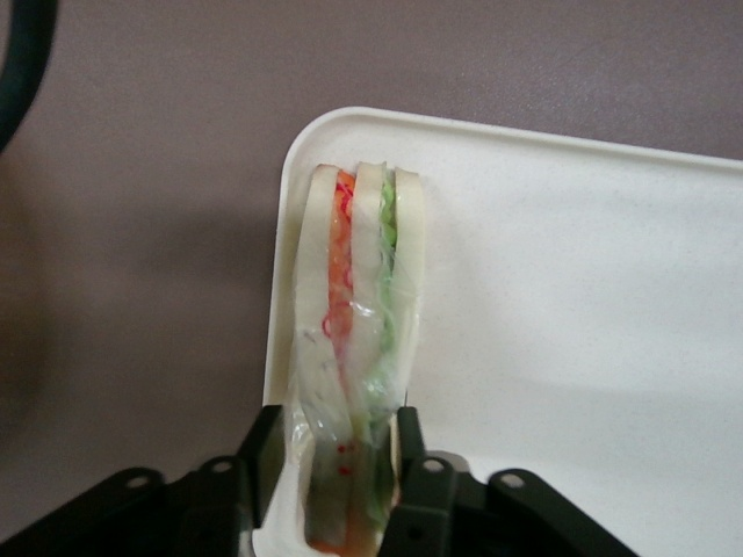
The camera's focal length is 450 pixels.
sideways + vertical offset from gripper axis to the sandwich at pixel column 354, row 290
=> Right: 0.5 cm, then up: 5.0 cm.
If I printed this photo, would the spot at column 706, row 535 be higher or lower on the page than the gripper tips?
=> Lower.
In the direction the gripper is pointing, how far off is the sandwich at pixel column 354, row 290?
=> Roughly 0.6 cm.
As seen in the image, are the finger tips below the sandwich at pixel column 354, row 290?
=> Yes.
